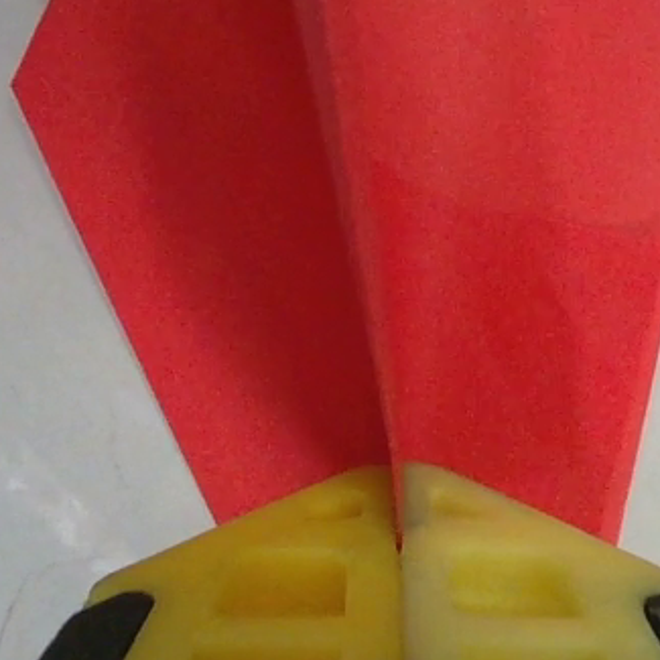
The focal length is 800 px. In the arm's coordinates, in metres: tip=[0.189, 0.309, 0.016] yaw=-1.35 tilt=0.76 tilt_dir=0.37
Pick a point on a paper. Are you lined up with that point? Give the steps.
Paper: pixel (514, 102)
Going straight down, the gripper lands at: (404, 506)
Gap right in the picture ≈ 0.015 m
Gap up in the picture ≈ 0.052 m
Picture right, in the arm's axes = (cos(yaw), sin(yaw)) = (cos(-1.35), sin(-1.35)) = (0.219, -0.976)
Picture up, in the arm's axes = (-sin(yaw), cos(yaw)) = (0.976, 0.219)
Move = gap right × picture right + gap up × picture up = 0.015 × (0.219, -0.976) + 0.052 × (0.976, 0.219) = (0.054, -0.003) m
New position = tip + move = (0.189, 0.309) + (0.054, -0.003) = (0.243, 0.306) m
Length of the move = √(0.054² + (-0.003)²) = 0.054 m
Lined up (within 0.02 m)? 0.054 ≥ 0.02, so no
